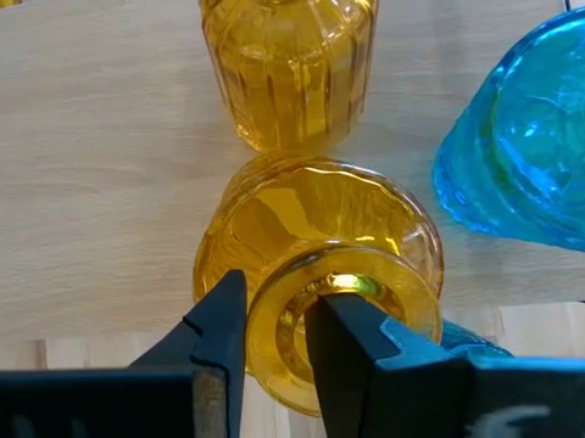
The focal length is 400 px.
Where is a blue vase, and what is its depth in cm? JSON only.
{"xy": [527, 168], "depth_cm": 10.6}
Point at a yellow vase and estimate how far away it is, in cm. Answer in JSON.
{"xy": [323, 230], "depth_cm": 10.6}
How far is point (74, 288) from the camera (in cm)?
21.6
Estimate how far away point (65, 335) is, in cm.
21.5
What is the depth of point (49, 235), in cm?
22.1
